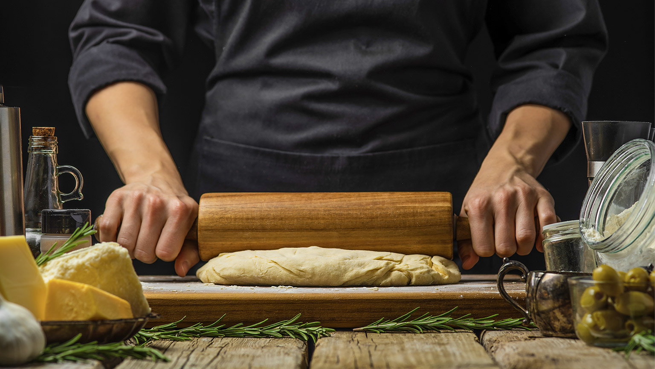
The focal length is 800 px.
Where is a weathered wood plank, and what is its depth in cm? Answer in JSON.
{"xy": [399, 351], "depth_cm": 62.8}
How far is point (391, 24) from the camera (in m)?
1.097
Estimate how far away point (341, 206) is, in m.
0.918
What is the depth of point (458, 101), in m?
1.173
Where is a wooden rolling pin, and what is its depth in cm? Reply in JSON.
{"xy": [328, 222], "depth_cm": 91.1}
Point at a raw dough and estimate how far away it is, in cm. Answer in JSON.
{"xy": [327, 268], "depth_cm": 86.6}
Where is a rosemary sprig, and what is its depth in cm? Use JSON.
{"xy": [236, 332], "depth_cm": 69.7}
